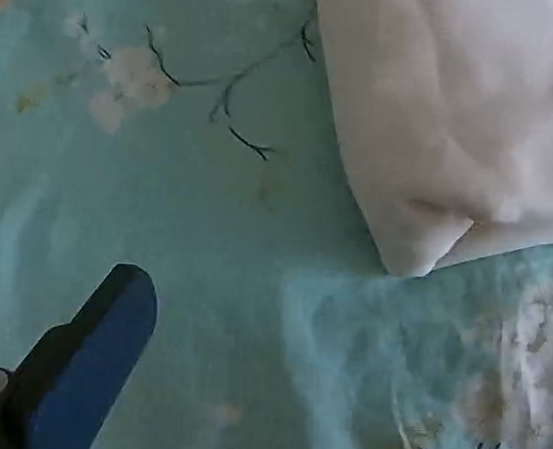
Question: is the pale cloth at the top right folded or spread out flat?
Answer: it's folded

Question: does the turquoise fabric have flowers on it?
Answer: yes, it does

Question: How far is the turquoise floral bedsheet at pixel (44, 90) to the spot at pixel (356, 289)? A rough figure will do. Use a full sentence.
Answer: distance from the turquoise floral bedsheet at pixel (44, 90) to the spot at pixel (356, 289) is roughly 188 millimeters

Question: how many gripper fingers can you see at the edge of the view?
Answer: there's one gripper finger in view.

